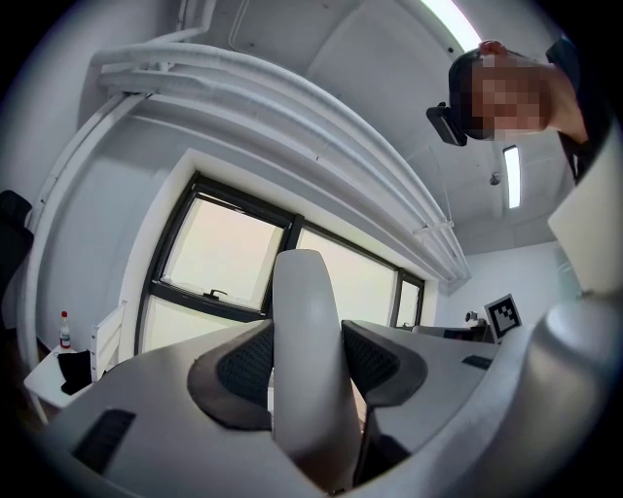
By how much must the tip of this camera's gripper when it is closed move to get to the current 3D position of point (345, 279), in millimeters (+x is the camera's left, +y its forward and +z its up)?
(-360, 1382, -277)

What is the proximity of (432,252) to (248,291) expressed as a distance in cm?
226.2

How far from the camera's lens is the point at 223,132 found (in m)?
0.78

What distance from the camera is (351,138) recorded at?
28.60 inches

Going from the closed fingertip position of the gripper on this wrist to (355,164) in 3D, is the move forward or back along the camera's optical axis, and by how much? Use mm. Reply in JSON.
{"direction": "forward", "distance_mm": 754}

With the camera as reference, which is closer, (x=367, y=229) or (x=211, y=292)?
(x=211, y=292)

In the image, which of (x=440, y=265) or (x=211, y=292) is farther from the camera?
(x=440, y=265)

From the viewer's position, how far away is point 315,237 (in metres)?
1.42

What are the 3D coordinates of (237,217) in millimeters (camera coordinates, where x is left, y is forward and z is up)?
(588, 1102, 250)

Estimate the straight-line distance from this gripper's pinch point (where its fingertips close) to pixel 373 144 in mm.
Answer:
940

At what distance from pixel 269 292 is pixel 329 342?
1075 millimetres

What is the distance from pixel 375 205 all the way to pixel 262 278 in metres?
1.16

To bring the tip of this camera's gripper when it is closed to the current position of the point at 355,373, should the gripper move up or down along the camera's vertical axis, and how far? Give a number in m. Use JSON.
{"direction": "down", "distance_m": 0.026}

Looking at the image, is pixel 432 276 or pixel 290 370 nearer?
pixel 290 370

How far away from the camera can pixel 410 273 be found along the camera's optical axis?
2000mm

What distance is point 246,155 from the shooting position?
0.86 m

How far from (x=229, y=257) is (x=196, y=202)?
1.694 ft

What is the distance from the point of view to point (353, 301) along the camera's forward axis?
1.50 meters

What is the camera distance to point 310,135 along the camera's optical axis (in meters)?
0.74

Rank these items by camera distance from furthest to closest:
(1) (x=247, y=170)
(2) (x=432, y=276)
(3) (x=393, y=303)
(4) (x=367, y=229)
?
(2) (x=432, y=276) > (3) (x=393, y=303) > (4) (x=367, y=229) > (1) (x=247, y=170)

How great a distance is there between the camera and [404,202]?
106.7 centimetres

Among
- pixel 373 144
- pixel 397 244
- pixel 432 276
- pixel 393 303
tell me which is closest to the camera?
pixel 373 144

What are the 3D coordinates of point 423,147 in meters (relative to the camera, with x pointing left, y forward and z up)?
(-1.398, 1.315, 1.241)

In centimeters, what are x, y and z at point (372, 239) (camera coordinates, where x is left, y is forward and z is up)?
(-60.2, 135.0, 8.2)

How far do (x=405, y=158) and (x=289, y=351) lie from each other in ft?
7.64

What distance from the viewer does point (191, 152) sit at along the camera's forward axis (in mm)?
698

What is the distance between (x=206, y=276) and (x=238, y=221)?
494mm
